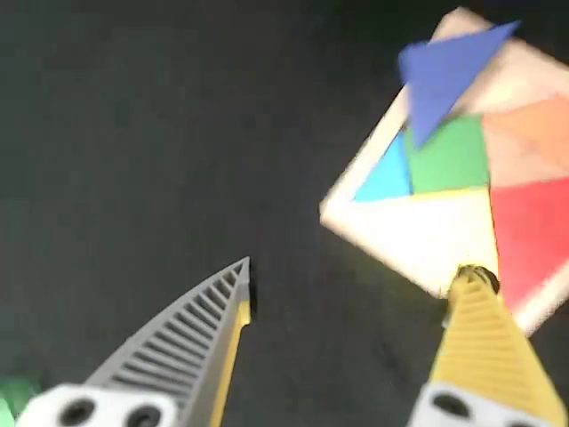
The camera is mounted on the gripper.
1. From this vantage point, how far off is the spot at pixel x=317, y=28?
About 20.2 cm
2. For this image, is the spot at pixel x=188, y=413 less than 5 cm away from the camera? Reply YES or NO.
NO
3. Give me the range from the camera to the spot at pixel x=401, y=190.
About 20.7 cm
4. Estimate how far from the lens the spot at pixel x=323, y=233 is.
About 22.5 cm
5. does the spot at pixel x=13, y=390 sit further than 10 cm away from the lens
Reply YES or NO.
YES
